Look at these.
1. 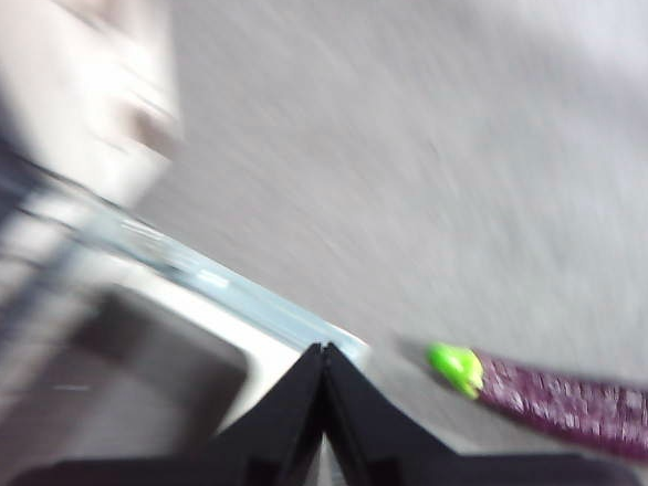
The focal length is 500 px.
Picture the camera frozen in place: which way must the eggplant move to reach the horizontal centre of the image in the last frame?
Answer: left
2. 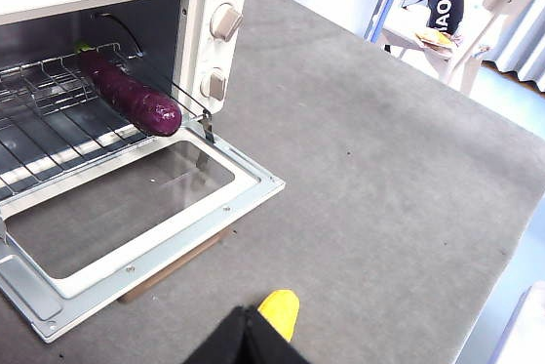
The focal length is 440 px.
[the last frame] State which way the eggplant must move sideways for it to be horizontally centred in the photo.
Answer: right
